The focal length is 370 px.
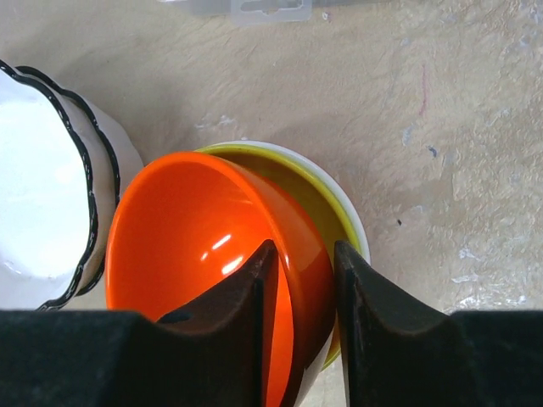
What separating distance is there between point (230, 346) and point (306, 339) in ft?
0.163

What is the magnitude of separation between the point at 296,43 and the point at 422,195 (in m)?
0.116

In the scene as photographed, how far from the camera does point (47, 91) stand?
18.3 cm

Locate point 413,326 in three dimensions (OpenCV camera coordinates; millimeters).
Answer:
(26, 22, 64)

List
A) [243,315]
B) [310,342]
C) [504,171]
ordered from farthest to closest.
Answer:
1. [504,171]
2. [310,342]
3. [243,315]

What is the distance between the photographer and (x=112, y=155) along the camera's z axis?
0.203 metres

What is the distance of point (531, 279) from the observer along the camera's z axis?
0.190 meters

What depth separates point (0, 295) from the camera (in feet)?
0.743

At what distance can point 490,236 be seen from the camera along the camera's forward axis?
0.639ft

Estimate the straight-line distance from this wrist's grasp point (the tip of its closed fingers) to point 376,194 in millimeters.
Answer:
81

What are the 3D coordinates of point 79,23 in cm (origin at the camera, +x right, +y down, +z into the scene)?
(-12.6, -11.9, 25.7)

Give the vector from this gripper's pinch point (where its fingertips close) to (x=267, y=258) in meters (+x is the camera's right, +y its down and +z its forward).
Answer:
(-0.015, 0.000, -0.025)

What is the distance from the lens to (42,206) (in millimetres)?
241

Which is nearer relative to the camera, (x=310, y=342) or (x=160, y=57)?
(x=310, y=342)

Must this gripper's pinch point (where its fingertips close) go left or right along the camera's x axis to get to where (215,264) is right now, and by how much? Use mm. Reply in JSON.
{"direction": "left", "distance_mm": 42}

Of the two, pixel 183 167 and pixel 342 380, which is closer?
pixel 183 167

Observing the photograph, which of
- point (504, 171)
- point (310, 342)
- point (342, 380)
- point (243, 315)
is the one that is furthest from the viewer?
point (342, 380)

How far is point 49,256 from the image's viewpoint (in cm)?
24.1

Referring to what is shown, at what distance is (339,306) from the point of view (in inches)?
5.03

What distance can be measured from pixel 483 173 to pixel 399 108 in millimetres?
59

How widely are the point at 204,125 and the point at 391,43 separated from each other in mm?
122

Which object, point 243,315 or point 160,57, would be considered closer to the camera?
point 243,315

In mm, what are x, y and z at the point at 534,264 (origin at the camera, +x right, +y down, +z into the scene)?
(147, 34, 189)

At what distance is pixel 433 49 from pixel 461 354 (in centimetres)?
20.4

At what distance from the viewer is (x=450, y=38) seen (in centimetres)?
19.5

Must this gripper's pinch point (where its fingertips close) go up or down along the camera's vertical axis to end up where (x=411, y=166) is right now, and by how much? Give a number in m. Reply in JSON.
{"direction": "up", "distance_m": 0.039}

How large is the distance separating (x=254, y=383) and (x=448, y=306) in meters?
0.155
